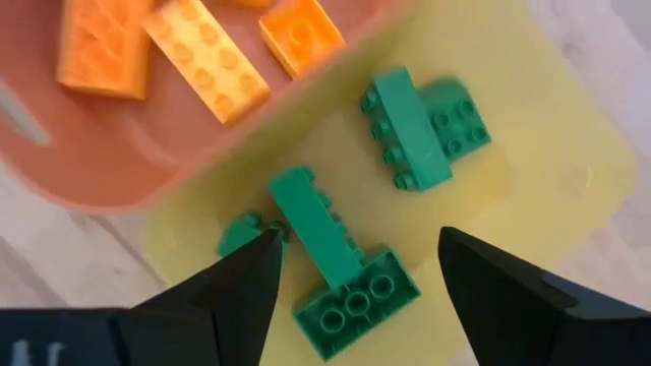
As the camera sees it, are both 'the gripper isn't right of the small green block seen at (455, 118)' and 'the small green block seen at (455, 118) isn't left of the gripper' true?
yes

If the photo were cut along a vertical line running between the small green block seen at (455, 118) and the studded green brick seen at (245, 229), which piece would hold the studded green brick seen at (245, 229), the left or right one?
left

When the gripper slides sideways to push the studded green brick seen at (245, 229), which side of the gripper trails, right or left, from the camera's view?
right

